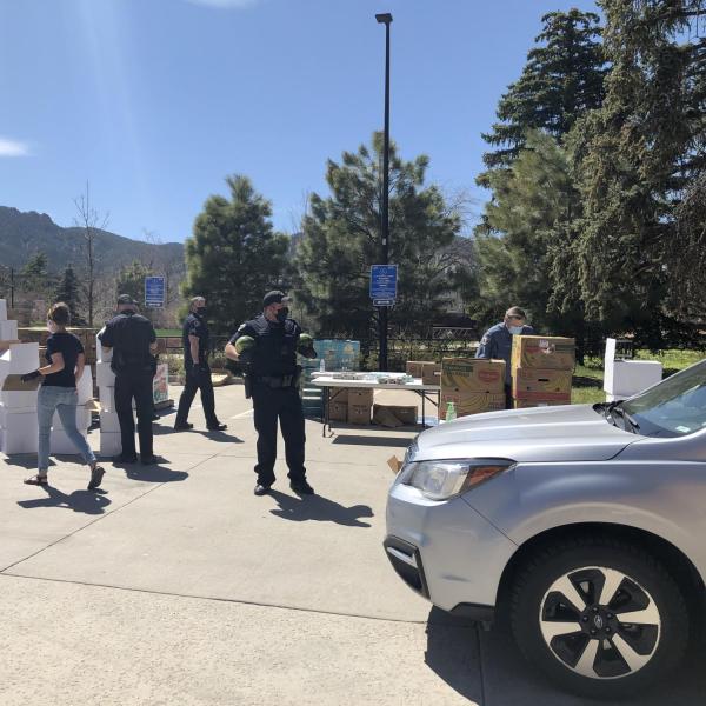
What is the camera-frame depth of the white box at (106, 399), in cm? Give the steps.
Opposite edges: (106, 386), (107, 412)
Physical span across the line of sight ≈ 30.8 cm
Span in pixels = √((107 - 106)² + (412 - 386)²) = 26 px
Focal length ≈ 600 px
Depth = focal length × physical span / span in pixels = 600 × 30.8 / 26 = 710.8 cm
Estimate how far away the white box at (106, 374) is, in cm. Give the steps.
Opposite edges: (105, 363), (105, 387)
Physical span across the line of sight ≈ 28.8 cm
Span in pixels = 387 - 363 = 24 px
Depth = focal length × physical span / span in pixels = 600 × 28.8 / 24 = 720.0 cm
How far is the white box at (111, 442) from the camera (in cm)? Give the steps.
Opposite edges: (110, 431), (110, 457)
Physical span across the line of sight ≈ 31.2 cm
Span in pixels = 457 - 431 = 26 px
Depth = focal length × physical span / span in pixels = 600 × 31.2 / 26 = 720.0 cm
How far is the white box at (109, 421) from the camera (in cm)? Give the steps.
Opposite edges: (109, 411), (109, 432)
Physical span across the line of sight ≈ 24.9 cm
Span in pixels = 432 - 411 = 21 px
Depth = focal length × physical span / span in pixels = 600 × 24.9 / 21 = 711.4 cm
